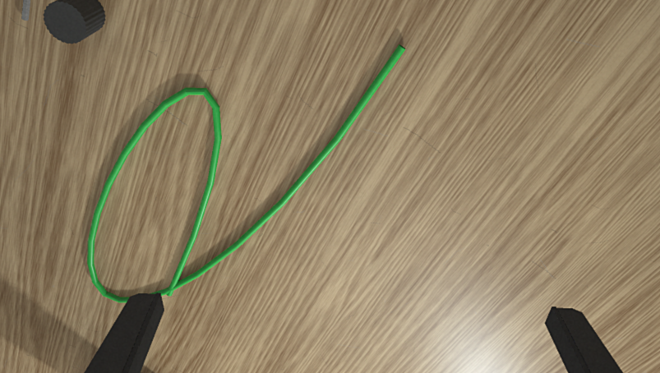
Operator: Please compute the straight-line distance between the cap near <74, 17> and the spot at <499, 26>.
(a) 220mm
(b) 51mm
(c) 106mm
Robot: (a)
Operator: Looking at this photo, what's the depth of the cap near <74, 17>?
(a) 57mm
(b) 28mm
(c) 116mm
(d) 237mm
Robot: (d)
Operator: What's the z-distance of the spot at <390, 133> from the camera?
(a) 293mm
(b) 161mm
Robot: (a)
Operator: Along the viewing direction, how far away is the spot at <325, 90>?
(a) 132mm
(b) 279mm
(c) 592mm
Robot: (b)
